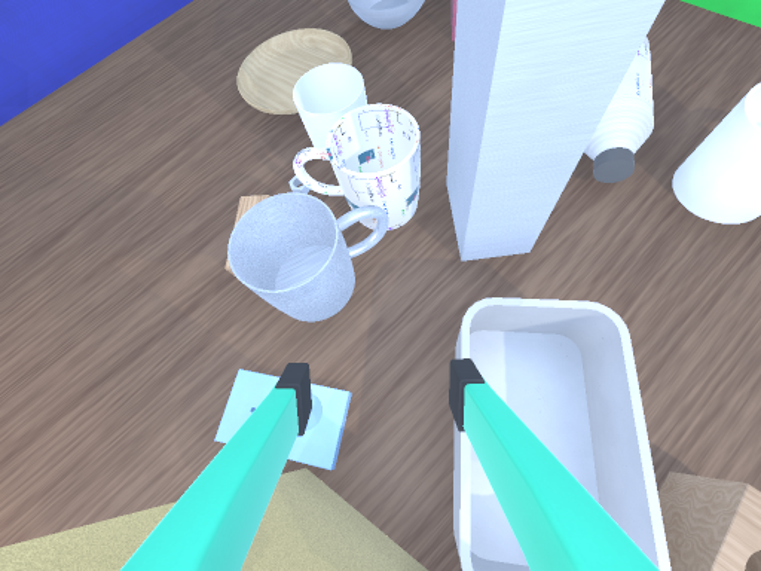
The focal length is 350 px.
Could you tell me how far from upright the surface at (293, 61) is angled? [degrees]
90 degrees
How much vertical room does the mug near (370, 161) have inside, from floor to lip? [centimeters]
8cm
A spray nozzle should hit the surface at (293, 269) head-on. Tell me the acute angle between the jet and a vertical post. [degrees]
0 degrees
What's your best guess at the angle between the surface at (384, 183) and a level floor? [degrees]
90 degrees
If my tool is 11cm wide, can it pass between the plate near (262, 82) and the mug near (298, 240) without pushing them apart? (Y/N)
Y
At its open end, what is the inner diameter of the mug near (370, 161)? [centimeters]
7cm
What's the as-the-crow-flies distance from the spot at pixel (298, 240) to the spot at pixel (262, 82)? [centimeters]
26cm
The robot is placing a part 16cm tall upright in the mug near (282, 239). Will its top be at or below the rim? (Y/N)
N
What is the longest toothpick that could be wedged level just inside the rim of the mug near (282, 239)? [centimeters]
8cm
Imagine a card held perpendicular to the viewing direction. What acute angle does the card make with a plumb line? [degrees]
66 degrees
